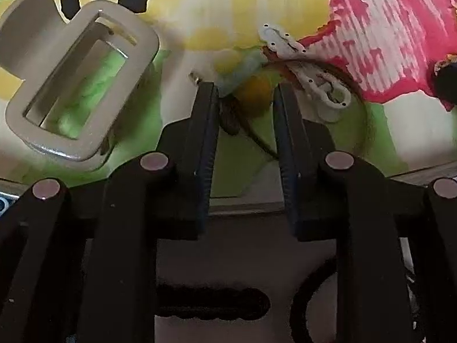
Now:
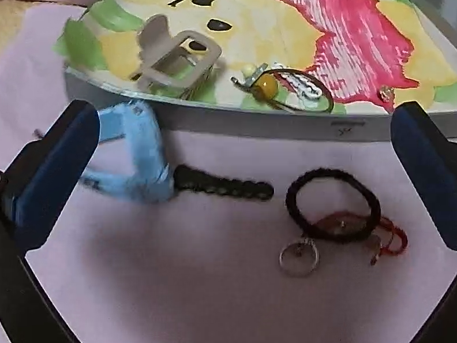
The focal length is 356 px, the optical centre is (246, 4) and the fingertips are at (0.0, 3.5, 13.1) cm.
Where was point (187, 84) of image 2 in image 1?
[95, 139]
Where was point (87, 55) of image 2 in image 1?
out of view
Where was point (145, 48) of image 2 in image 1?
[12, 68]
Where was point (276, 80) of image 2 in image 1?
[270, 75]
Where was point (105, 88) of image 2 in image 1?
out of view
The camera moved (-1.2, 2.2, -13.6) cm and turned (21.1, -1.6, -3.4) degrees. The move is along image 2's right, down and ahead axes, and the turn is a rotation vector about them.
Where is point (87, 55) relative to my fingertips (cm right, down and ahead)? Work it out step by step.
Match in image 1: out of view, so can't triangulate
Estimated depth ≈ 22.7 cm
Right of the camera ≈ -10.9 cm
Down from the camera ≈ 3.5 cm
Offset = (right, down, depth) - fingertips = (-10.9, 3.5, 22.7) - (0.0, 3.5, 13.1) = (-10.9, 0.0, 9.6) cm
Between the fingers? no
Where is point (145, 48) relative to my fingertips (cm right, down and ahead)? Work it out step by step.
Match in image 1: (12, 68)
Lens distortion: too large to triangulate
Estimated depth ≈ 22.4 cm
Right of the camera ≈ -6.6 cm
Down from the camera ≈ 2.9 cm
Offset = (right, down, depth) - fingertips = (-6.6, 2.9, 22.4) - (0.0, 3.5, 13.1) = (-6.6, -0.6, 9.3) cm
Between the fingers? no
